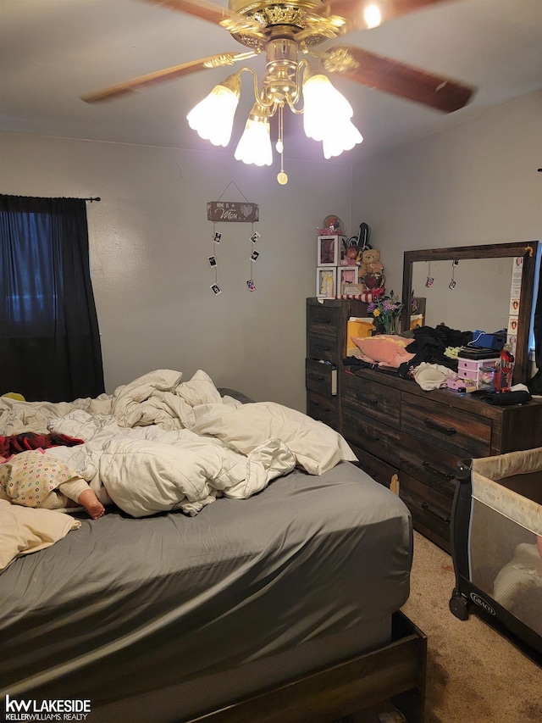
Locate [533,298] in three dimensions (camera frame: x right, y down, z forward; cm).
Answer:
(142, -34, 254)

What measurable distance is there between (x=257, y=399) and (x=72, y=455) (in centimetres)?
233

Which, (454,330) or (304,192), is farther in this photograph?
(304,192)

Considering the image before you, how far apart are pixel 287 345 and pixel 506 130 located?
2.20 m

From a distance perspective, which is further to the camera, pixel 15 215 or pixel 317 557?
pixel 15 215

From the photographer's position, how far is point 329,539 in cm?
156

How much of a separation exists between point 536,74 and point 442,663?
2.66 metres

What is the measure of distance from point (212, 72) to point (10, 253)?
1887 millimetres

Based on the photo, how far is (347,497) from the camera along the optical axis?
1698 mm

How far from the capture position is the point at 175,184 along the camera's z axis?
359cm

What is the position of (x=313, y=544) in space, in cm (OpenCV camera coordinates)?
(14, 60, 154)

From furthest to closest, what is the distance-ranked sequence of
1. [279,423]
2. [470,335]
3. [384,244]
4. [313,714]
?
1. [384,244]
2. [470,335]
3. [279,423]
4. [313,714]

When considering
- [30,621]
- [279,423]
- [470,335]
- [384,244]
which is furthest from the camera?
[384,244]

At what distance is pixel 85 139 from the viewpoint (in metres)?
3.29

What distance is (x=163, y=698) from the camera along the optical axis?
1399 mm

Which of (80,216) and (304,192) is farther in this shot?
(304,192)

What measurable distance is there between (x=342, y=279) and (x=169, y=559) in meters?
2.92

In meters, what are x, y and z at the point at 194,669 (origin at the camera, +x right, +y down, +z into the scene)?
(-0.23, 0.92, 1.41)

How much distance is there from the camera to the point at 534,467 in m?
2.14

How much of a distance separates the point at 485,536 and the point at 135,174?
3.21m

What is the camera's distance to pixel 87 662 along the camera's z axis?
1282mm

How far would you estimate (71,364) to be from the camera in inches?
134

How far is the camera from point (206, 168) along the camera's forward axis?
366 cm
